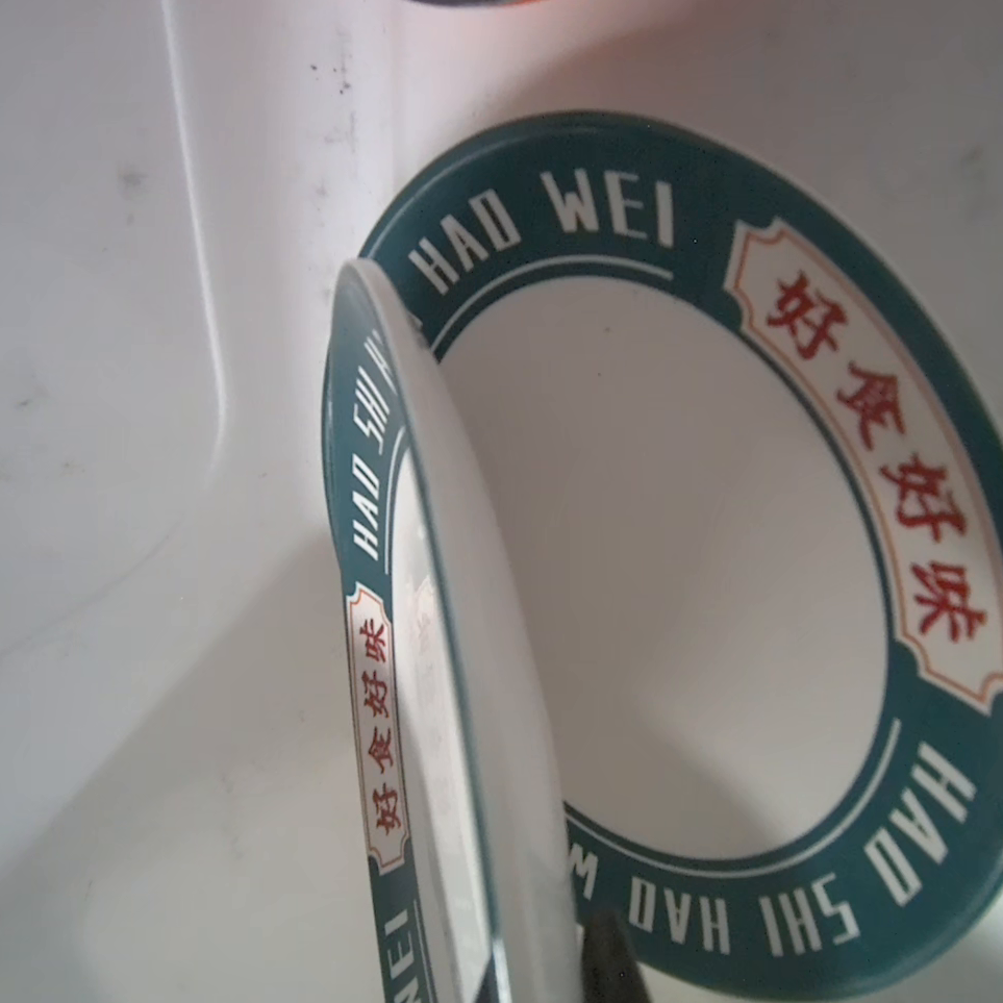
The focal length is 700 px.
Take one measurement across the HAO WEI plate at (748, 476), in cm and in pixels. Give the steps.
Physical size ≈ 15.5 cm
Opposite edges: (610, 115), (884, 983)
Size in the image = √((884 - 610)² + (983 - 115)²) = 910 px
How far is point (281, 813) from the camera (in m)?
0.239
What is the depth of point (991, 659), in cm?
10.8
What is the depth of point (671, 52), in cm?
11.9
